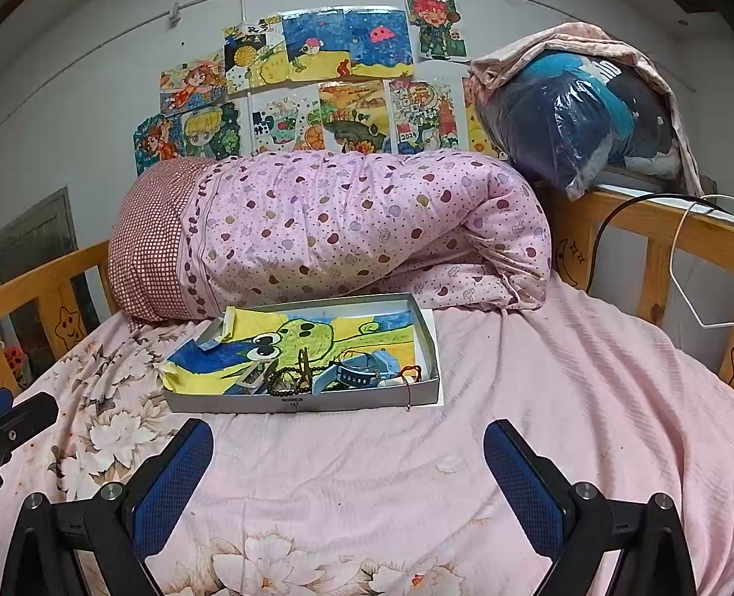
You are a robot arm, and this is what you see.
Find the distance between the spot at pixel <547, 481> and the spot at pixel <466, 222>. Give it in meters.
It's about 0.522 meters.
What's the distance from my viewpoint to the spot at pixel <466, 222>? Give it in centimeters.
The spot at pixel <466, 222> sits about 54.0 centimeters away.
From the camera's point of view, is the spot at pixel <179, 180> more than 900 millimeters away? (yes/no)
No.
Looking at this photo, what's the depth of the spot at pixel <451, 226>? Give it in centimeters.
About 53.0 centimeters from the camera.
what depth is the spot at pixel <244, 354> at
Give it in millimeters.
It's 478 millimeters away.
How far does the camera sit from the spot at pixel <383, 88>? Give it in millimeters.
Roughly 1095 millimeters from the viewpoint.
